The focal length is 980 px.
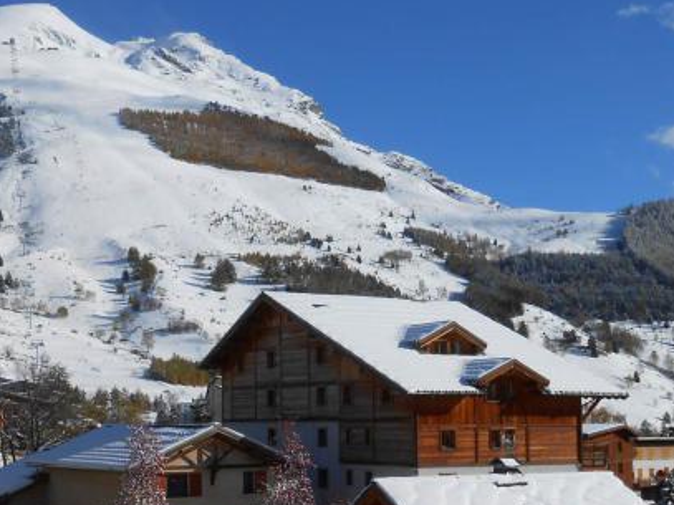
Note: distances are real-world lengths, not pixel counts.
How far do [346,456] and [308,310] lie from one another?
655cm

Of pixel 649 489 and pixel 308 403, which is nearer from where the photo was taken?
pixel 308 403

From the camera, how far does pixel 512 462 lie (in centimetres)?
3496

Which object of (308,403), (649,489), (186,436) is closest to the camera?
(186,436)

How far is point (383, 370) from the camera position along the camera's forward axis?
3756 centimetres

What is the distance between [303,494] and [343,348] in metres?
7.34

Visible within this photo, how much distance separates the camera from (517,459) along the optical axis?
39590 mm

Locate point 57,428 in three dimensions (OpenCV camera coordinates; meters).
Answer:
(-17.37, 10.90, 58.95)

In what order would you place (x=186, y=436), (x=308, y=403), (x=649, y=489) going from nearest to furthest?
(x=186, y=436) < (x=308, y=403) < (x=649, y=489)

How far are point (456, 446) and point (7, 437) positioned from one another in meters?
30.5

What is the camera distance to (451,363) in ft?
132

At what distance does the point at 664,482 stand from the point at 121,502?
41523 mm

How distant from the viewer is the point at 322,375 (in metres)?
41.4

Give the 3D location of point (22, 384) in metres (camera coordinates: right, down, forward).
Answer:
(-22.73, 9.56, 68.64)

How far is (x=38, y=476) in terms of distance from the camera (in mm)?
37198

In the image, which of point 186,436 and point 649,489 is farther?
point 649,489

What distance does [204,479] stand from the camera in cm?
3546

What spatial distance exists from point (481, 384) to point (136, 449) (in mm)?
13776

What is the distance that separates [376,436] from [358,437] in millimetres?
1142

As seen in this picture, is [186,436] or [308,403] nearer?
[186,436]

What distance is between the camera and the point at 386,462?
124 feet

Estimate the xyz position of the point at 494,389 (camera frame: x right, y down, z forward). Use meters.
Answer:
(6.31, 5.58, 39.66)

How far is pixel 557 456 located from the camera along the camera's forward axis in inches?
1623
